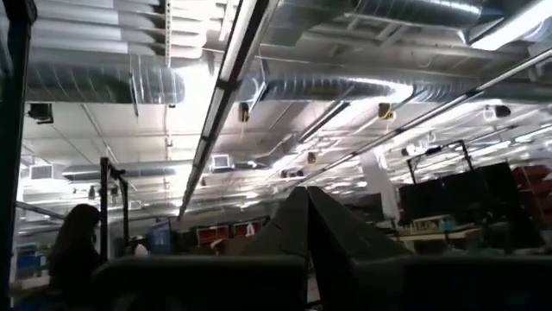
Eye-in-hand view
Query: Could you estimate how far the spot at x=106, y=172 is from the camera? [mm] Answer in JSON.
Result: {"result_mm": 2008}
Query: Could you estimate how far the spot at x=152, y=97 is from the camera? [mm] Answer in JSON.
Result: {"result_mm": 2733}
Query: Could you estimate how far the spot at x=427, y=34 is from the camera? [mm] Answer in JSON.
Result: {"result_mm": 3090}
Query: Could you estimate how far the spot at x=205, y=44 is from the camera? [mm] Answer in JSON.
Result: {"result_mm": 2524}
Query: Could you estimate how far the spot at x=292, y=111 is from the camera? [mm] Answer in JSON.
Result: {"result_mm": 4547}
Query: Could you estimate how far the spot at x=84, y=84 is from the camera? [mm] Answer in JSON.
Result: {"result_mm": 2455}
